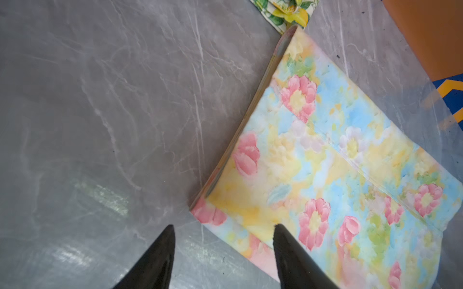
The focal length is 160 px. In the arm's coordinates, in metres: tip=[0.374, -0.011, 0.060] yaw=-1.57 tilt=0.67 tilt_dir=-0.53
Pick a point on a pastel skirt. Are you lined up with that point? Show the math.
Pastel skirt: pixel (338, 162)
Going straight down, the gripper lands at: (207, 215)
Error right in the picture ≈ 0.156 m
Error up in the picture ≈ 0.036 m
Picture right, in the arm's axes = (cos(yaw), sin(yaw)) = (cos(-1.57), sin(-1.57)) = (0.001, -1.000)
Picture up, in the arm's axes = (-sin(yaw), cos(yaw)) = (1.000, 0.001)
Move = error right · picture right + error up · picture up = 0.156 · (0.001, -1.000) + 0.036 · (1.000, 0.001) = (0.036, -0.156) m
Goal = tip + move = (0.374, -0.011) + (0.036, -0.156) = (0.410, -0.167) m
Length of the move = √(0.036² + (-0.156)²) = 0.160 m
Lined up (within 0.02 m)? 0.160 ≥ 0.02, so no
